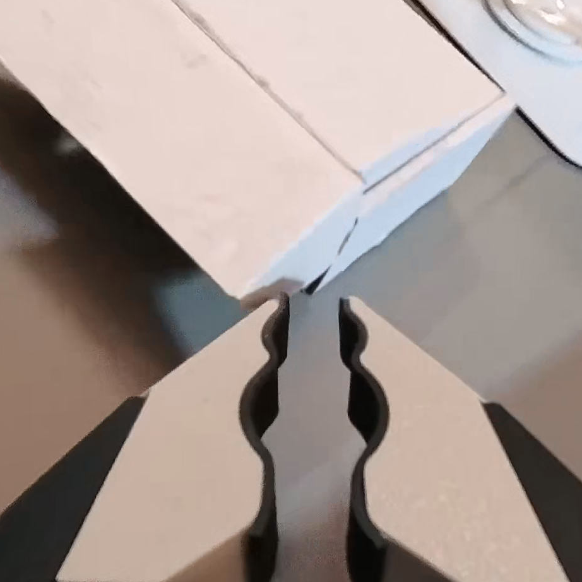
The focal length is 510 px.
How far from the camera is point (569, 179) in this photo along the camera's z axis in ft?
0.94

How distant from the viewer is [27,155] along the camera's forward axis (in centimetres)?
20.3

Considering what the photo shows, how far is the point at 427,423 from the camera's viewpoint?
8.5 centimetres

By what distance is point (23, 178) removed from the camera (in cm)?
19.8

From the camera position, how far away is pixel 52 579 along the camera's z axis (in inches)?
2.44

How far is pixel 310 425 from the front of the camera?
0.581 ft

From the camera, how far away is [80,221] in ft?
0.64
